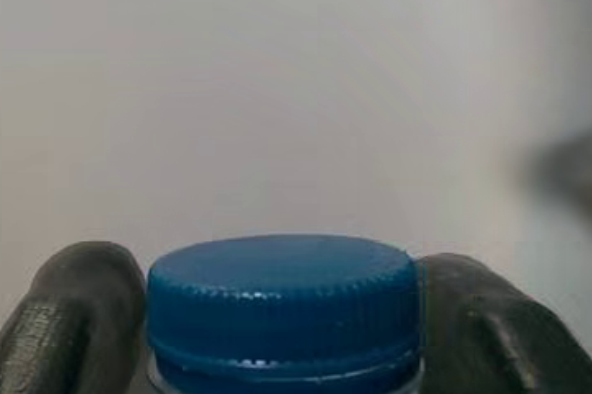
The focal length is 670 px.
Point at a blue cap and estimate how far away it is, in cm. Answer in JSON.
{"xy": [282, 314], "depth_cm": 6.9}
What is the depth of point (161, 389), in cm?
7.8
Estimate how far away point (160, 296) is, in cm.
7.7
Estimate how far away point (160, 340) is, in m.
0.077
